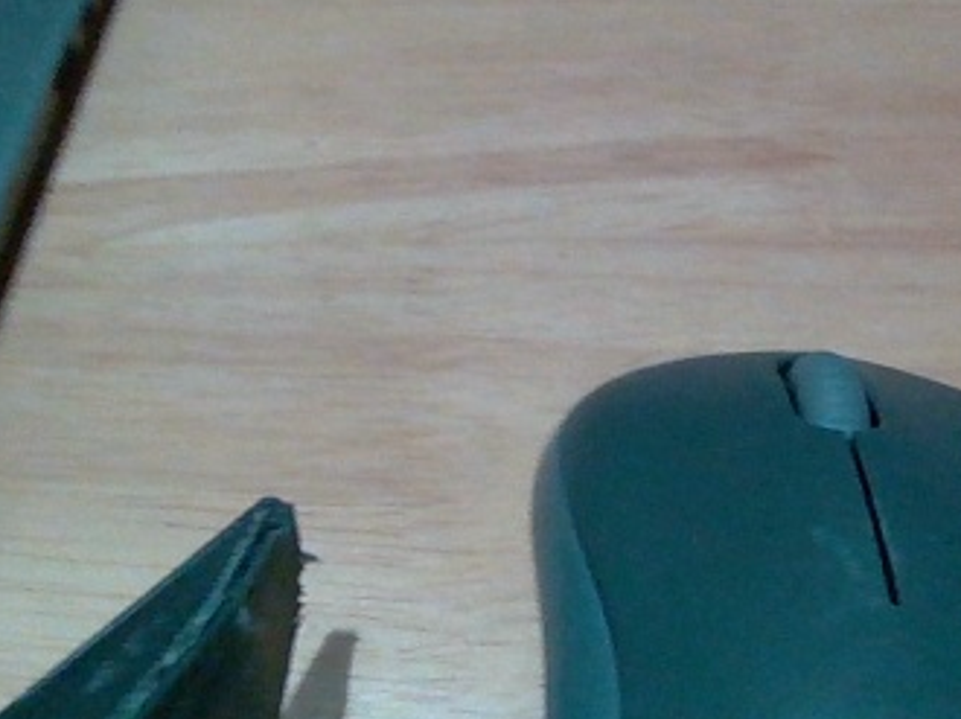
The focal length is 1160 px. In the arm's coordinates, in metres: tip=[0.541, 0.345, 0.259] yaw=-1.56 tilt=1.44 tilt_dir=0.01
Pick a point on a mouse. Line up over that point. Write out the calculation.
Mouse: pixel (860, 714)
Spot straight below the gripper: (716, 565)
Gap right in the image ≈ 0.011 m
Gap up in the image ≈ -0.015 m
Image right, in the arm's axes = (cos(yaw), sin(yaw)) = (cos(-1.56), sin(-1.56)) = (0.011, -1.000)
Image up, in the arm's axes = (-sin(yaw), cos(yaw)) = (1.000, 0.011)
Move = gap right · image right + gap up · image up = 0.011 · (0.011, -1.000) + (-0.015) · (1.000, 0.011) = (-0.015, -0.011) m
Goal = tip + move = (0.541, 0.345) + (-0.015, -0.011) = (0.526, 0.334) m
Distance to move = √((-0.015)² + (-0.011)²) = 0.019 m
Lined up already (within 0.02 m)? 0.019 < 0.02, so yes
